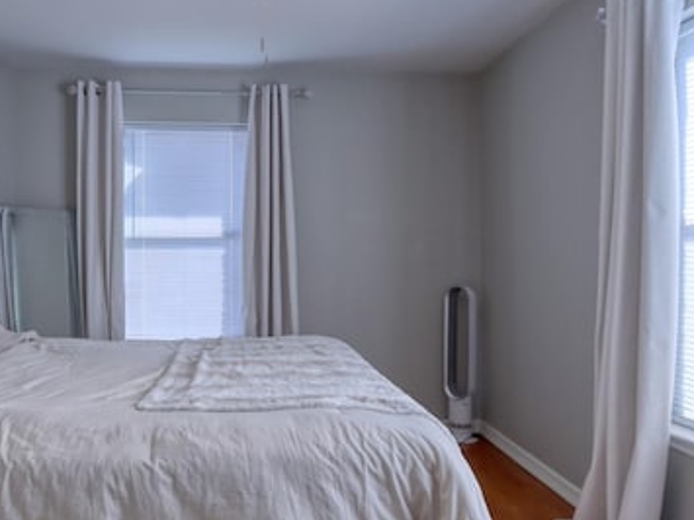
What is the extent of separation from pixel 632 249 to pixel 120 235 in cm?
285

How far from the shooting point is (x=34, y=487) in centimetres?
122

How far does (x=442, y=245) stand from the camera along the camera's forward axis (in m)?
4.00

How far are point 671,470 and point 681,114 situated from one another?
1303 millimetres

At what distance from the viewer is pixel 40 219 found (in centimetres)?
342

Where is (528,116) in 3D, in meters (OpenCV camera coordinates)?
(1.02, -0.82, 3.33)

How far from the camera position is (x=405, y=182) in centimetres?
396

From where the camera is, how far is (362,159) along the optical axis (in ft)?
12.8

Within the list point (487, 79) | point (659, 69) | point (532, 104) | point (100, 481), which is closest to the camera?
point (100, 481)

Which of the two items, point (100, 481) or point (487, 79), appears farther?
point (487, 79)

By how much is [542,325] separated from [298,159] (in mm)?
1857

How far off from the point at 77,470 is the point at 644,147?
6.92 feet

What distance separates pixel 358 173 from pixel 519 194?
1.06 metres

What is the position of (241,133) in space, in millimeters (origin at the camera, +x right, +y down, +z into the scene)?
(-735, -866, 3769)

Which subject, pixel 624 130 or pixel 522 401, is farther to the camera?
pixel 522 401

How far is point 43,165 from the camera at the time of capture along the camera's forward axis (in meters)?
3.55

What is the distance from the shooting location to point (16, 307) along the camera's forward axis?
10.6 feet

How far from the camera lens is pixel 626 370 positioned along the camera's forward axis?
2.22 m

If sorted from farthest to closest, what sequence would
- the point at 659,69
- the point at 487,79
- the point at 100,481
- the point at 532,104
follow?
the point at 487,79 → the point at 532,104 → the point at 659,69 → the point at 100,481

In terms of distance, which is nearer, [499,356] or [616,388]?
[616,388]

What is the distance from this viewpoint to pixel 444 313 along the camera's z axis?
3.95m

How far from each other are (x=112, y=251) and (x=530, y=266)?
2569 mm

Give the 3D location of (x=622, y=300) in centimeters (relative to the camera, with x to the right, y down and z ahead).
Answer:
(100, 14, 220)
